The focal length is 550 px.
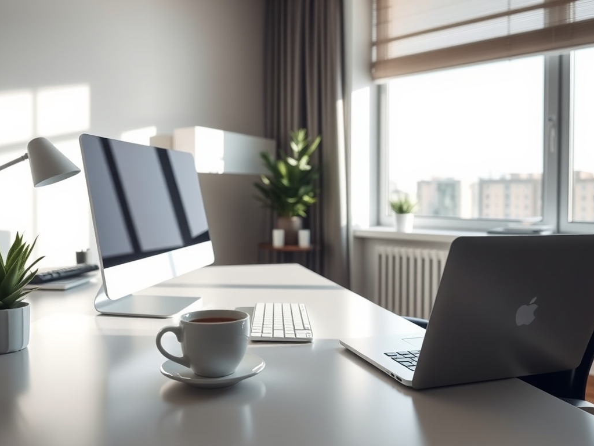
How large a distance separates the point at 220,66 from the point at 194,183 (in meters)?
2.15

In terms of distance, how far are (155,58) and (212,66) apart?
18.5 inches

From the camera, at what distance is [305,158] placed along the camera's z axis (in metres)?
3.38

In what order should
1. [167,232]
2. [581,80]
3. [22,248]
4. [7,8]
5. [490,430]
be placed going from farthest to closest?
[581,80], [7,8], [167,232], [22,248], [490,430]

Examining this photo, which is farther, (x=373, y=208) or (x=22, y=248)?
(x=373, y=208)

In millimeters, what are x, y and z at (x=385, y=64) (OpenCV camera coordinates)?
(572, -1026, 3560)

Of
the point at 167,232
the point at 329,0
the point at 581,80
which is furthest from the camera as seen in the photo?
the point at 329,0

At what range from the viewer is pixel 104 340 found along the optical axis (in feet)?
3.46

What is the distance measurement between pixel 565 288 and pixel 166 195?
986mm

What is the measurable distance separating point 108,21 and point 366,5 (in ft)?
5.40

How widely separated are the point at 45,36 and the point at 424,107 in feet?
7.34

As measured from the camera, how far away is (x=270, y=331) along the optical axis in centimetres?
108

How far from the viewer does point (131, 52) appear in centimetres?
303

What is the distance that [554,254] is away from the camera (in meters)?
0.77

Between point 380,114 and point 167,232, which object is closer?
point 167,232

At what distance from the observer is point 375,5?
360 cm

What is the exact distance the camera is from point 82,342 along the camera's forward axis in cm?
104

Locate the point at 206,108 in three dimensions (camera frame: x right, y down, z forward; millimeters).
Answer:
(-578, -725, 3499)

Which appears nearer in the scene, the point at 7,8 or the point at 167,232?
the point at 167,232

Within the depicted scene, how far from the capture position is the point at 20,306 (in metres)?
1.00

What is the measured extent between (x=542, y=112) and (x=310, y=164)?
142cm

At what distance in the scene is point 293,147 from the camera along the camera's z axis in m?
3.41

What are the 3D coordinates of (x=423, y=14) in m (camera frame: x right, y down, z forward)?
(0.77, -1.28, 3.37)
